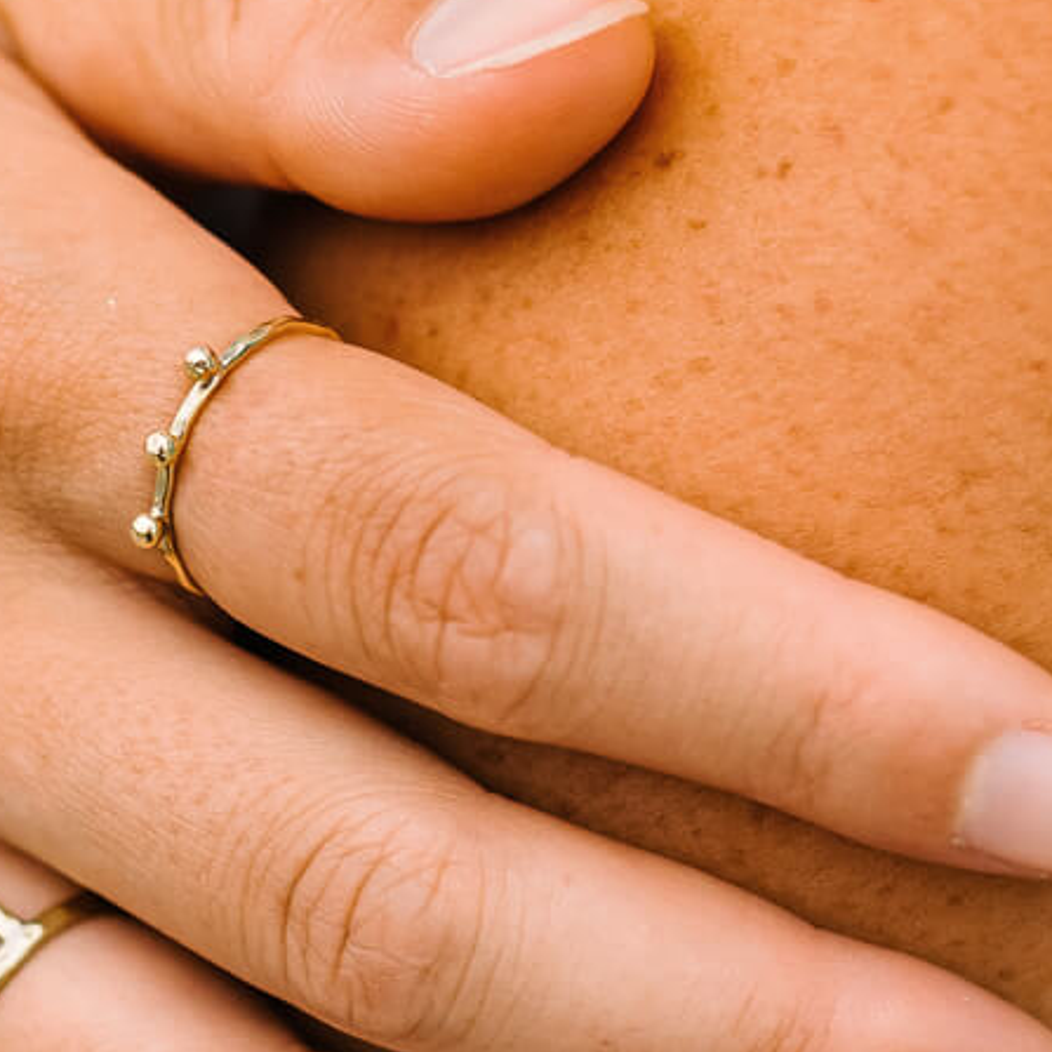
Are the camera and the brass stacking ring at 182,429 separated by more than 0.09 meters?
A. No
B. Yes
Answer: B.
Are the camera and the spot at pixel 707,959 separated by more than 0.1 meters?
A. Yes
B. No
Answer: A.
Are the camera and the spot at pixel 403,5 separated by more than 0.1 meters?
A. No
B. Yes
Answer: B.
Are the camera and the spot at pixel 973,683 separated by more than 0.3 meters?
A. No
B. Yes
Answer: A.
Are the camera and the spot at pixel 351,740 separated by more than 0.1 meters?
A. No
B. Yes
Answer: B.
